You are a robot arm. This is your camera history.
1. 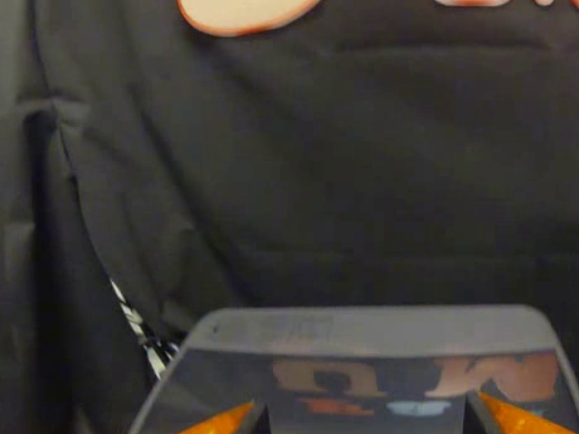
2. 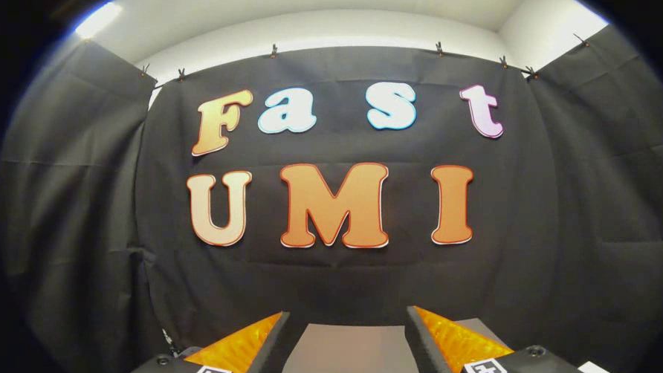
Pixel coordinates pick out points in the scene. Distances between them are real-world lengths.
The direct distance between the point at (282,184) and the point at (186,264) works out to 61 cm.
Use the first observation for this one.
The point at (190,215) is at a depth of 80 cm.
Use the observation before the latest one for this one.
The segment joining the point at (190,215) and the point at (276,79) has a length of 35 cm.
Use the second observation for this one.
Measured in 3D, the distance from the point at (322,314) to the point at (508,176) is 97 cm.
